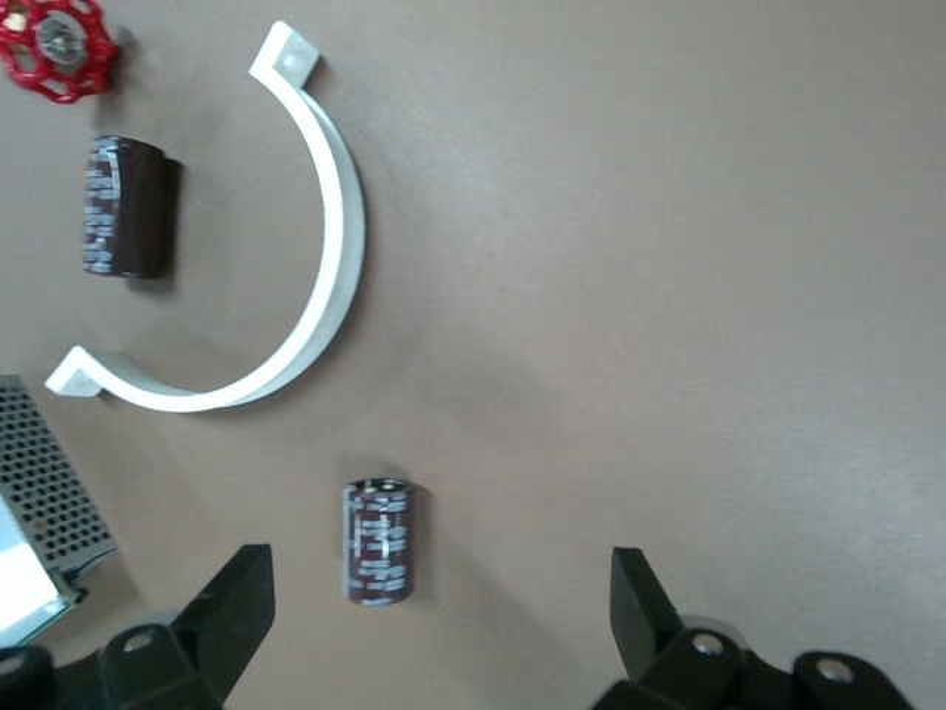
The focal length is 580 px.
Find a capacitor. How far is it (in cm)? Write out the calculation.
Location: (380, 540)
Edges: (343, 542), (413, 542)
Apparent size = 413 - 343 = 70 px
True size ≈ 2.9 cm
Depth = focal length · true size / apparent size = 580 · 2.9 / 70 = 24.0 cm
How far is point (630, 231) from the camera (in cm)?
23.4
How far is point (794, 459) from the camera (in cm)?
22.5
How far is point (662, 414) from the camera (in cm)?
23.5
